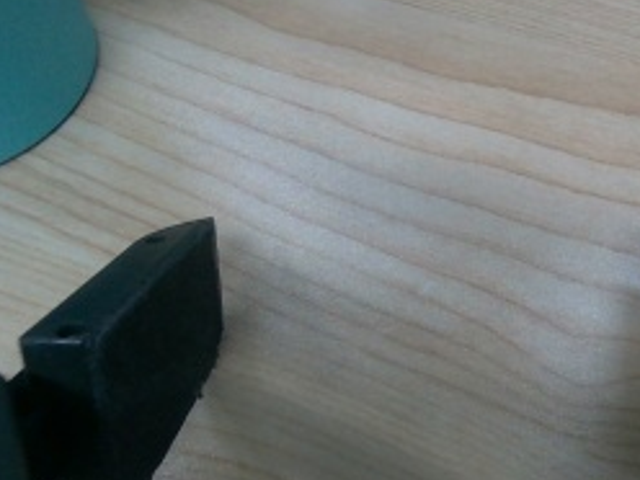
[request] Distance of the spot at (158,176) from the lens in metres? No need to be exact.
[reply] About 0.12 m.
[request] Distance of the spot at (432,357) from the lens in metres? No need to be exact.
[reply] About 0.10 m.
[request] Distance of the spot at (440,285) from the lens in metres? No need to be exact.
[reply] About 0.11 m.
